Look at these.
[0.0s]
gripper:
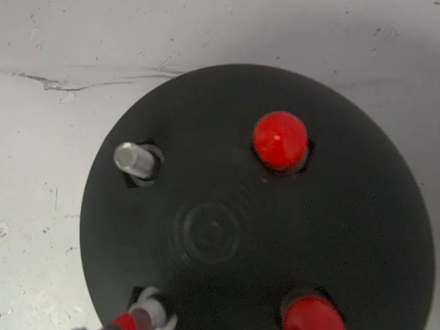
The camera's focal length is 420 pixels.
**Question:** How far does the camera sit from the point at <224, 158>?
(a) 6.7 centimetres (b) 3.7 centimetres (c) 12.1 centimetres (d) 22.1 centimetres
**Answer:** c

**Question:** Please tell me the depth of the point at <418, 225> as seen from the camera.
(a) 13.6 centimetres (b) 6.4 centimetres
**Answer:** a

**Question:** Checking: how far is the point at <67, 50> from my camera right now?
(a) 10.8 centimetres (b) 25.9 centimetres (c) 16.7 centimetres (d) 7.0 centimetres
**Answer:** b

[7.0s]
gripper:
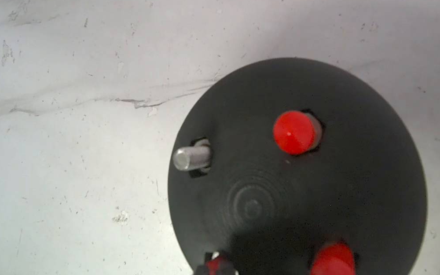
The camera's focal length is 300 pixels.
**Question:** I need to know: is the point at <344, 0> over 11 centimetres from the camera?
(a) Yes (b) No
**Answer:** a

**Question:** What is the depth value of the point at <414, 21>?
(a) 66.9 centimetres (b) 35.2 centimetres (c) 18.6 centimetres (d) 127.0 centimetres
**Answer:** c

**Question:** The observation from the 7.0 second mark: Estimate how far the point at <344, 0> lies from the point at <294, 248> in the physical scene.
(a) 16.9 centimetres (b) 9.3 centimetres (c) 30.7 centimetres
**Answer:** a

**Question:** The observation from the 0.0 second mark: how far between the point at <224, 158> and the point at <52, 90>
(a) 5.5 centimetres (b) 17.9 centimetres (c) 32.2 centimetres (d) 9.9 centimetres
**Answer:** b

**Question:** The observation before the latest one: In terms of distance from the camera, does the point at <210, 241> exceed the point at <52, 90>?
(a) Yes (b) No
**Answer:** b

